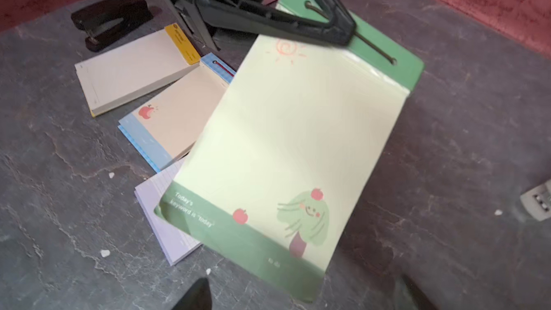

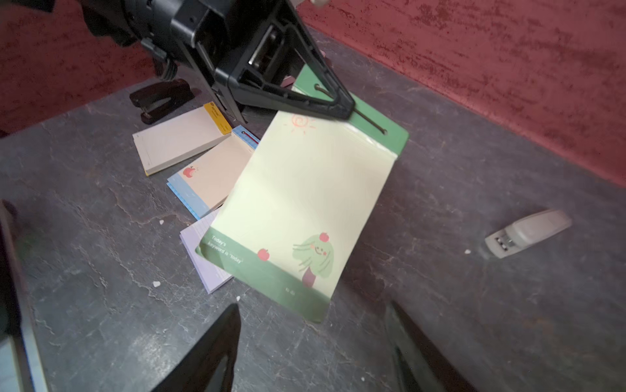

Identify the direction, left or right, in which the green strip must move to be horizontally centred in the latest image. Right.
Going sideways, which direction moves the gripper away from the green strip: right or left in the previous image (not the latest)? Right.
